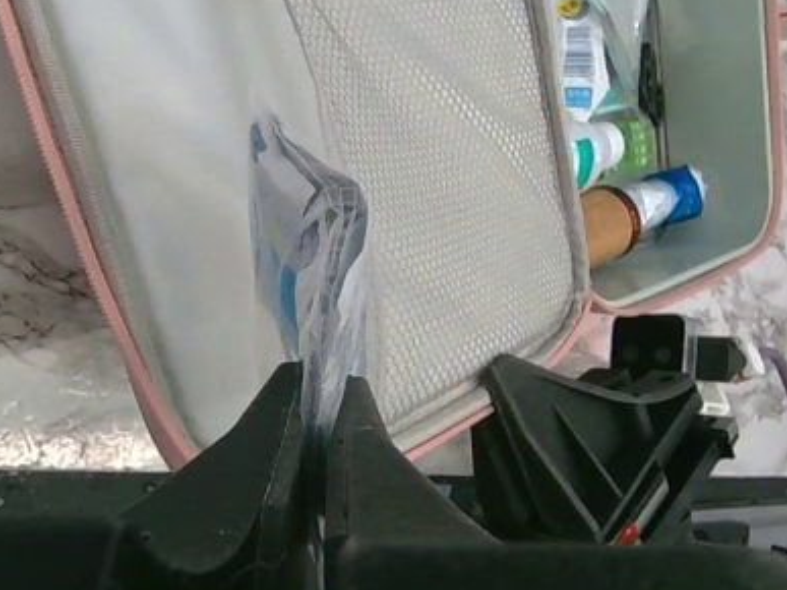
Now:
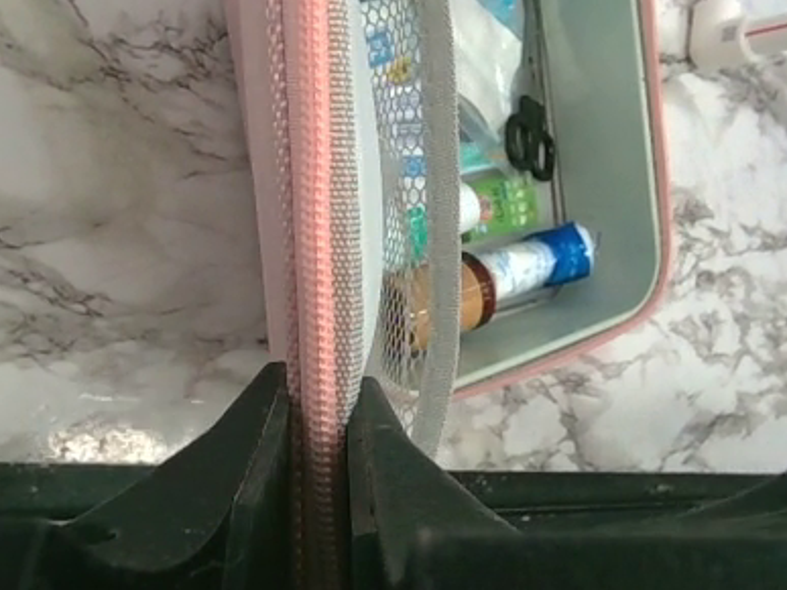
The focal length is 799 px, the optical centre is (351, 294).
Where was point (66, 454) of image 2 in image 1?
[42, 460]
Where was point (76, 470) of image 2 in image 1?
[51, 478]
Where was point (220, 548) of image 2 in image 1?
on the gripper
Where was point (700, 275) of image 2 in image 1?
hidden
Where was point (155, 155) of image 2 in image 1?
hidden
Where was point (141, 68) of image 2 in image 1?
hidden
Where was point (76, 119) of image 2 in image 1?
hidden
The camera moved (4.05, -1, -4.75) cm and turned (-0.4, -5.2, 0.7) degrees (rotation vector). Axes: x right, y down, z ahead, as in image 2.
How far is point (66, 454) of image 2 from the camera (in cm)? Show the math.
In image 1: (42, 460)
Lens distortion: small
Corrected for the turn = (42, 460) rotated by (0.4, 5.2, -0.7) degrees = (125, 453)
Shift in x = 125 - 66 = 59 px
Pixels from centre = 125 - 351 = -226 px
Depth = (focal length * move right - pixels from centre * move ahead) / shift = (799 * 4.05 - (-226) * (-4.75)) / 59 = (3235.95 - 1073.5) / 59 = 2162.45 / 59 = 36.7 cm
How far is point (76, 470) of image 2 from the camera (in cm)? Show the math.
In image 1: (51, 478)
Lens distortion: small
Corrected for the turn = (51, 478) rotated by (0.4, 5.2, -0.7) degrees = (134, 470)
Shift in x = 134 - 76 = 58 px
Pixels from centre = 134 - 351 = -217 px
Depth = (focal length * move right - pixels from centre * move ahead) / shift = (799 * 4.05 - (-217) * (-4.75)) / 58 = (3235.95 - 1030.75) / 58 = 2205.2 / 58 = 38.0 cm
